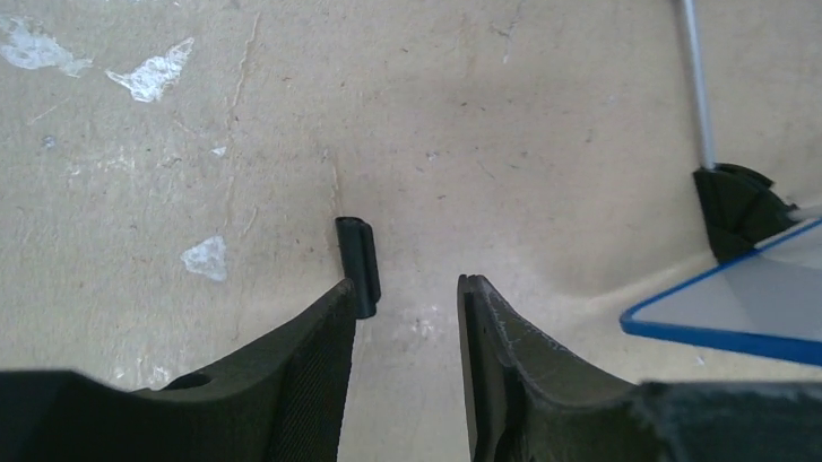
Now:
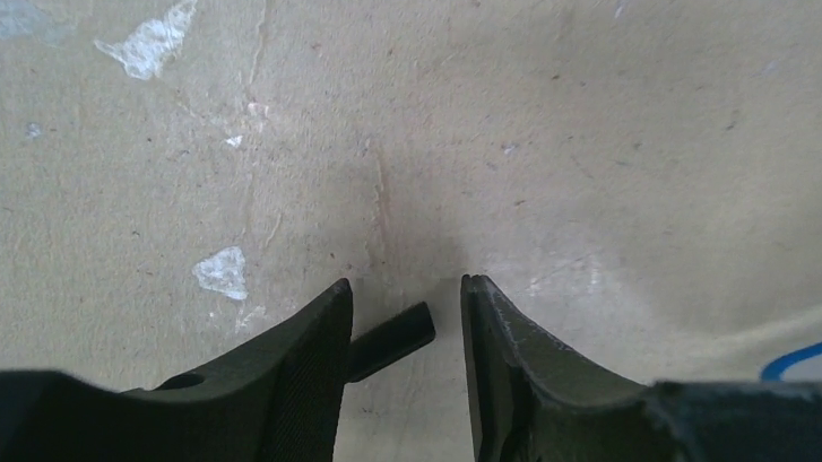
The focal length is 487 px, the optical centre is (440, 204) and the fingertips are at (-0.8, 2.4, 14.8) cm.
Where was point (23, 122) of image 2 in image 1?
[40, 135]
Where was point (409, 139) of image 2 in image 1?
[358, 149]
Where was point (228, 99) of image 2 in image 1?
[216, 118]
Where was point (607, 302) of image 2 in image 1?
[510, 272]
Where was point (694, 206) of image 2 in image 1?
[568, 198]
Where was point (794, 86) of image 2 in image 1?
[628, 112]
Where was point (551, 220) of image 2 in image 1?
[465, 210]
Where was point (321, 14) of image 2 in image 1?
[290, 55]
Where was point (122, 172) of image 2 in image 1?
[124, 176]
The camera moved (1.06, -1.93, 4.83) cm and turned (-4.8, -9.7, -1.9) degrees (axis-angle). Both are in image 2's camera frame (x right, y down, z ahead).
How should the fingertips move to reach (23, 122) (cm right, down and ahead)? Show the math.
Match in image 1: (40, 135)
Lens distortion: small
Without the rotation = (40, 135) rotated by (4.8, 9.7, 1.9) degrees = (160, 92)
Disparity in x = 160 - 23 = 137 px
Pixels from centre = 160 - 440 = -280 px
Depth = (focal length * move right - pixels from centre * move ahead) / disparity = (487 * 1.06 - (-280) * 4.83) / 137 = (516.22 - (-1352.4)) / 137 = 1868.62 / 137 = 13.6 cm
Right of the camera ~ -11.8 cm
Down from the camera ~ -2.3 cm
From the fingertips = (right, down, depth) - fingertips = (-11.8, -2.3, 13.6) - (-0.8, 2.4, 14.8) = (-11.0, -4.7, -1.2) cm
Is that point where the fingertips would close? no
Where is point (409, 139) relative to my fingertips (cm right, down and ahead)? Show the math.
Match in image 1: (358, 149)
Lens distortion: small
Without the rotation = (358, 149) rotated by (4.8, 9.7, 1.9) degrees = (443, 107)
Disparity in x = 443 - 409 = 34 px
Pixels from centre = 443 - 440 = 3 px
Depth = (focal length * move right - pixels from centre * move ahead) / disparity = (487 * 1.06 - 3 * 4.83) / 34 = (516.22 - 14.49) / 34 = 501.73 / 34 = 14.8 cm
Right of the camera = (x - centre x) * depth / focal length = (409 - 440) * 14.8 / 487 = -0.9 cm
Down from the camera = (y - centre y) * depth / focal length = (139 - 204) * 14.8 / 487 = -2.0 cm
From the fingertips = (right, down, depth) - fingertips = (-0.9, -2.0, 14.8) - (-0.8, 2.4, 14.8) = (-0.1, -4.4, 0.0) cm
Is that point where the fingertips would close? no
